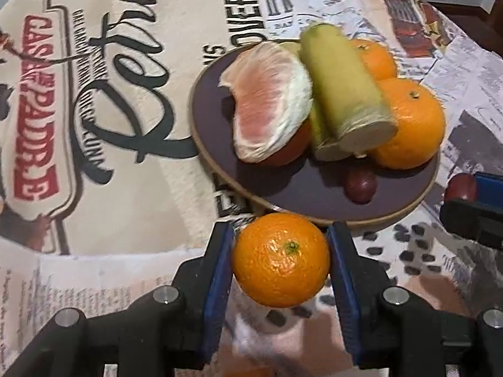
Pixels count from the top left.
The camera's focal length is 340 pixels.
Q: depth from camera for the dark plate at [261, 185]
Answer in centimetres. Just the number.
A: 20.3
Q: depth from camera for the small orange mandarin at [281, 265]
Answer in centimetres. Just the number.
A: 9.9
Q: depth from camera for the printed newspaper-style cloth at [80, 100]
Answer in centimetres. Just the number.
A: 24.2
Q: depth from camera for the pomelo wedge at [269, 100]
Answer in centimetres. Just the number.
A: 17.4
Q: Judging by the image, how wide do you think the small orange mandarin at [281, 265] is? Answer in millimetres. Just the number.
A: 33
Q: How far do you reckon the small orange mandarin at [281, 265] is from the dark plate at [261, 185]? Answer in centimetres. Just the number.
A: 10.6
